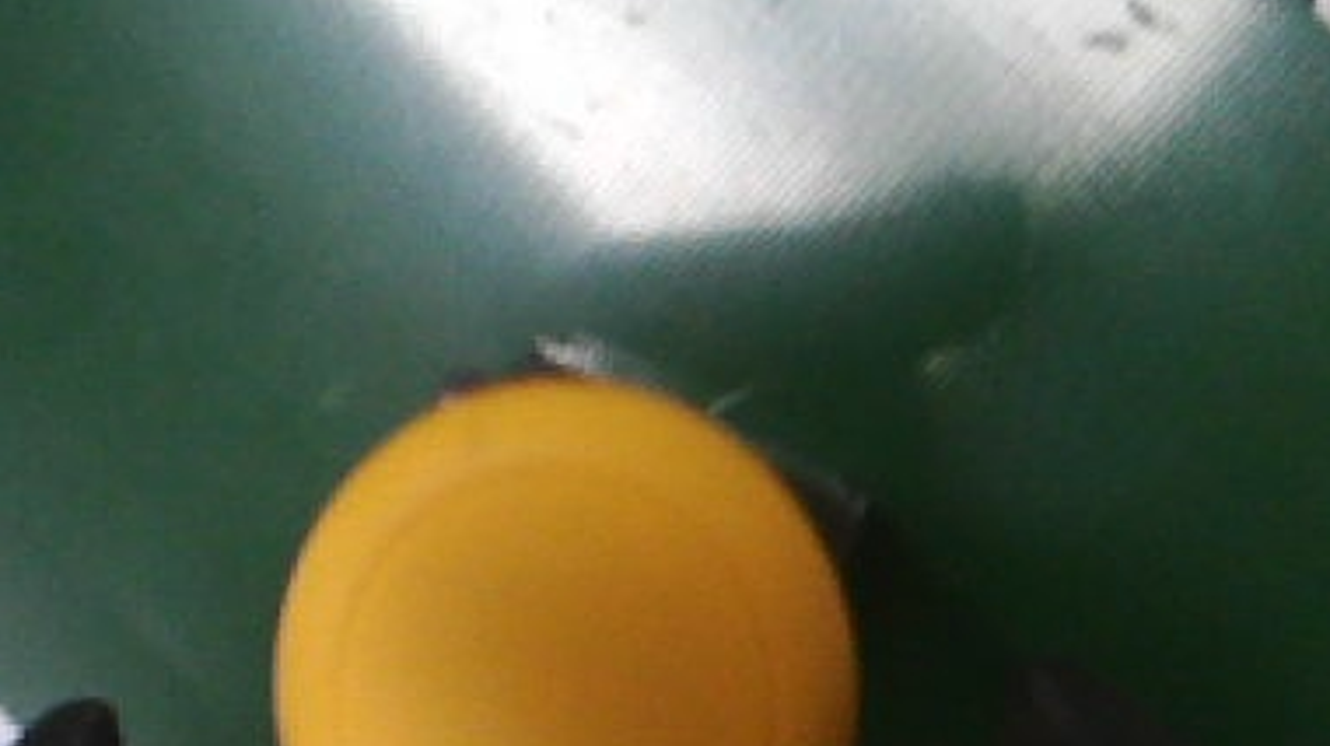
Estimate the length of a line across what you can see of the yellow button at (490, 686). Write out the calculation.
True size ~ 3.7 cm
Edge pixels: (278, 686), (855, 686)
Size in the image = 855 - 278 = 577 px
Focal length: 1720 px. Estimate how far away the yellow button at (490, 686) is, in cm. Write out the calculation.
Depth = focal length * true size / size in the image = 1720 * 3.7 / 577 = 11.0 cm
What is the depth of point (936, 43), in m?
0.179
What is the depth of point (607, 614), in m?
0.105
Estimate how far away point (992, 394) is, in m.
0.179
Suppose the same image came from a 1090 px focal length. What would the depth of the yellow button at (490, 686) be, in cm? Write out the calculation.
Depth = focal length * true size / size in the image = 1090 * 3.7 / 577 = 7.0 cm
